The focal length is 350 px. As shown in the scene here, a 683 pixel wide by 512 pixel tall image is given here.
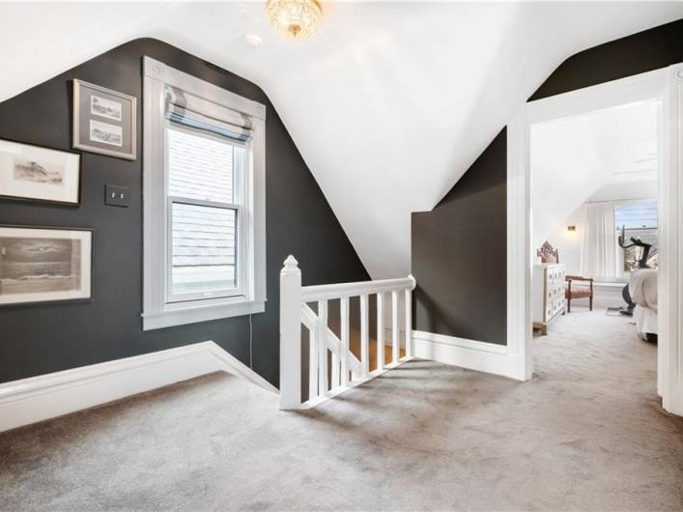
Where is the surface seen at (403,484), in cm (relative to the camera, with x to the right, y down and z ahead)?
(23, 85, 131)

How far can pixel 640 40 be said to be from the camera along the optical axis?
2.05m

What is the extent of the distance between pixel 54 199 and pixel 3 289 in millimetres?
498

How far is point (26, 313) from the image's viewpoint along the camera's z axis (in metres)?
1.80

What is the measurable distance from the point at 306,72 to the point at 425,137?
38.1 inches

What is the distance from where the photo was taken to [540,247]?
269 inches

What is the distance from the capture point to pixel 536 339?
3.63m

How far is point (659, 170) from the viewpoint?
6.46ft

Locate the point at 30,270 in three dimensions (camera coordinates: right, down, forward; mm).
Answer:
(-1571, 71, 1804)

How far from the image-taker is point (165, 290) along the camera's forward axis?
7.61ft

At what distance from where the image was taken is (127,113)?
2138 mm

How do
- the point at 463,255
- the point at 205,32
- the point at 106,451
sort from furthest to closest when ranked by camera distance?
the point at 463,255, the point at 205,32, the point at 106,451

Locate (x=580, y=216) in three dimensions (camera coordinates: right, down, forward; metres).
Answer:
(5.28, -0.87, 7.72)

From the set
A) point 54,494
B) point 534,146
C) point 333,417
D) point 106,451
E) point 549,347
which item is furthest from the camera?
point 534,146

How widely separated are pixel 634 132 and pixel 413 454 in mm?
4786

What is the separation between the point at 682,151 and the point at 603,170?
14.6 feet

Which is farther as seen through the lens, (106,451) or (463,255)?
(463,255)

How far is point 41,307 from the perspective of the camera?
1839 millimetres

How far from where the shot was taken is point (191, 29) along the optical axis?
2.18 metres

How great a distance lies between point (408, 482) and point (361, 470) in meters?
0.19

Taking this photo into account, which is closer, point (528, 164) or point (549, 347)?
point (528, 164)

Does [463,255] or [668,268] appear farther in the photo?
[463,255]

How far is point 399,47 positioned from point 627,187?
24.2 feet
